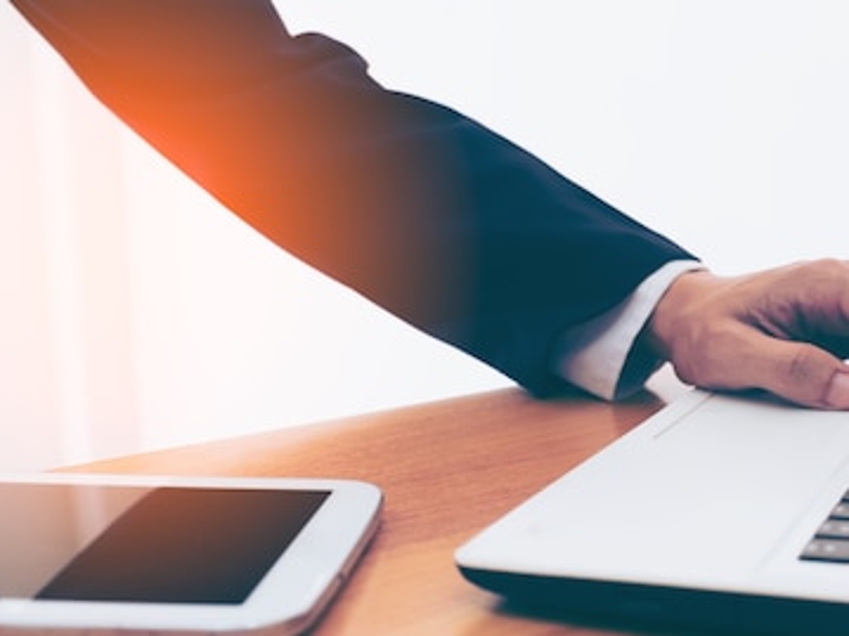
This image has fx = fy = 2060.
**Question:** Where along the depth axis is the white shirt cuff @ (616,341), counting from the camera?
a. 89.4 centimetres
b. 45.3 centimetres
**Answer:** a

